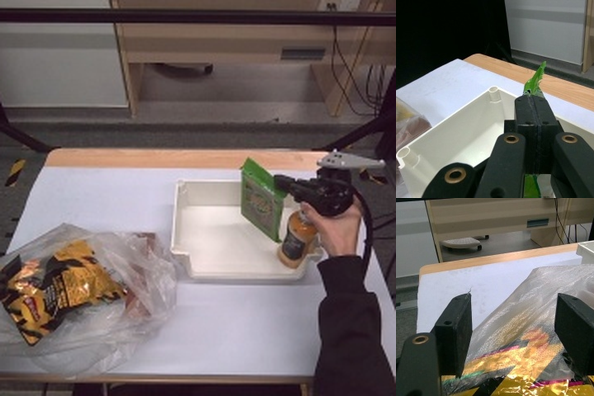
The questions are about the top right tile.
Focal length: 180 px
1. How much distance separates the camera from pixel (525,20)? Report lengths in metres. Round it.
1.6 m.
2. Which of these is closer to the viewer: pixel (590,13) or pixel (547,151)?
Pixel (547,151).
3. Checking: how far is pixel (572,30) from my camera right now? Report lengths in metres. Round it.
1.3 m.
